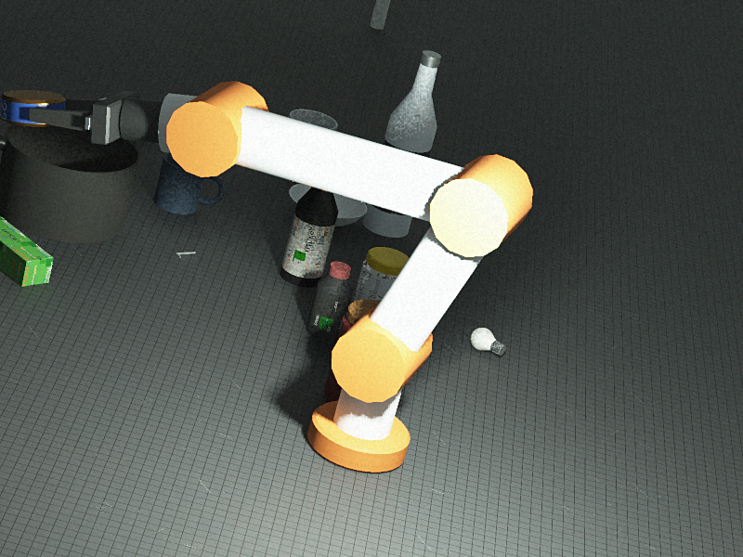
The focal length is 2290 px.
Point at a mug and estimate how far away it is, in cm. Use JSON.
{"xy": [182, 188], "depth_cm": 350.3}
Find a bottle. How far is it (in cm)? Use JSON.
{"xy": [309, 239], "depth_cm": 336.0}
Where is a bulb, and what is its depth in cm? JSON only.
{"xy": [486, 342], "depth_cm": 332.4}
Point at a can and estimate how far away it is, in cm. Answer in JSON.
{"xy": [26, 100], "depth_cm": 294.9}
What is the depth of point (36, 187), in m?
3.299
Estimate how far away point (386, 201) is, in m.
2.833
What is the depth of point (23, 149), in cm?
344.0
